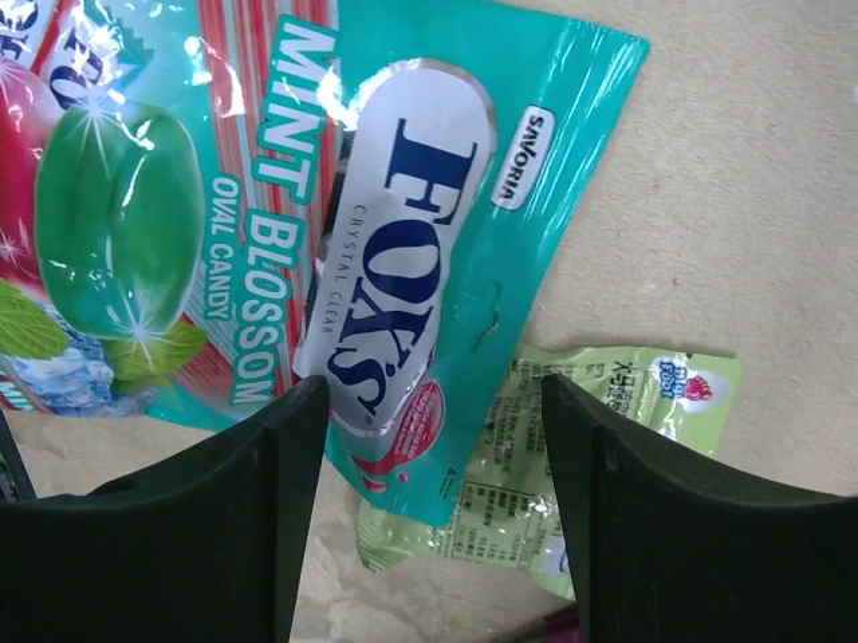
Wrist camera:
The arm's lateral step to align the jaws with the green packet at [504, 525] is 2.1 centimetres to the right.
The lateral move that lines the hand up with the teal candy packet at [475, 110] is 0.9 centimetres to the right.
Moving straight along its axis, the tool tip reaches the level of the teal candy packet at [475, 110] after 2.6 centimetres.
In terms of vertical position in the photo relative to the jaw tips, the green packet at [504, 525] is further down.
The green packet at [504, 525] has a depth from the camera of 16.0 centimetres.
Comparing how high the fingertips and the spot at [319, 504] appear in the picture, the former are higher.
